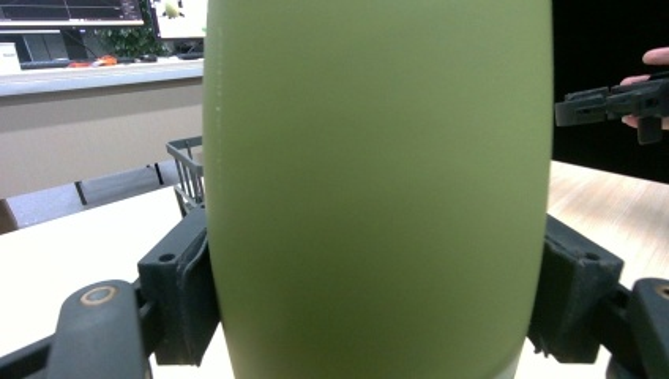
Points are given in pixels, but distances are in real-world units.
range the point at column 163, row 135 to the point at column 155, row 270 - 1.65 m
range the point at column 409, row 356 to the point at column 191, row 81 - 1.68 m
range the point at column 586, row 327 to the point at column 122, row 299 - 0.09 m
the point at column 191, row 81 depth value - 1.52 m
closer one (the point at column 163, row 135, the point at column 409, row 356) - the point at column 409, row 356
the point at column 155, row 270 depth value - 0.07 m
